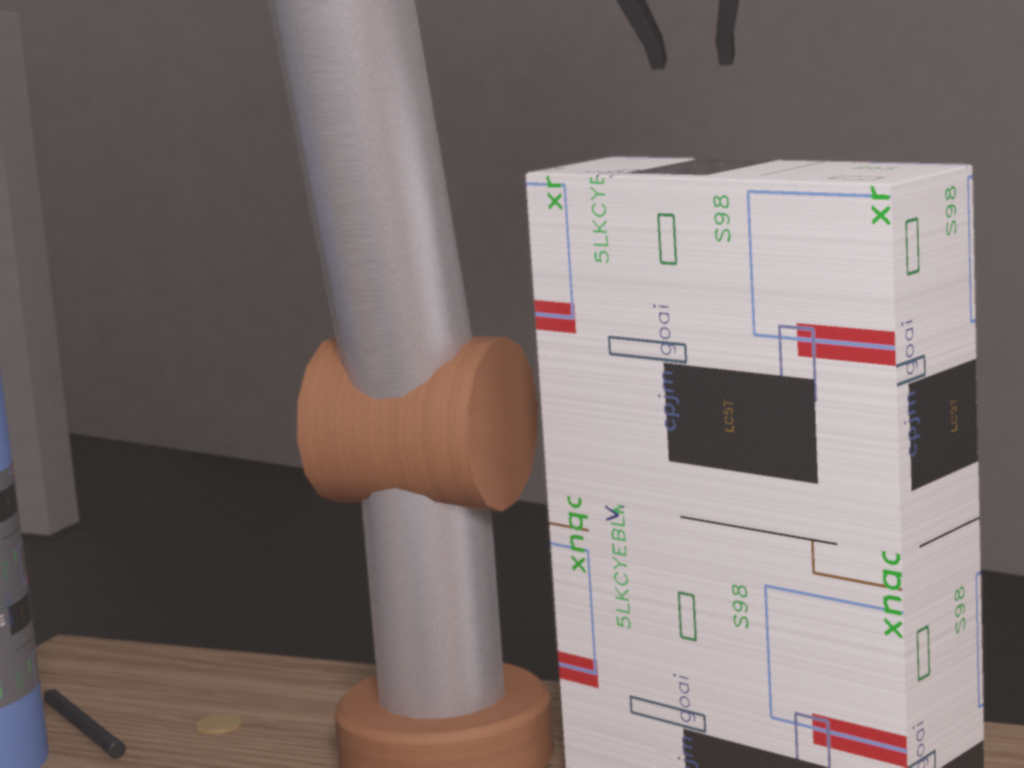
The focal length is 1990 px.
Q1. Ranking the pencil located at <85, 724> and the point at <507, 656> by distance from the camera, which comes out farther? Reply in plain English.
A1. The point at <507, 656> is farther.

Q2. The point at <179, 80> or the point at <983, 304>, farther from camera? Reply in plain English.
A2. The point at <179, 80>, I'd say.

Q3. farther from camera: the point at <286, 144> than the point at <396, 759>?
A3. yes

Q4. I want to know how far the point at <489, 172> is from the camera. [meters] Reply in plain English.
A4. Around 3.7 m.

Q5. Does the point at <512, 106> lie beyond 8.2 m of the camera?
A5. no

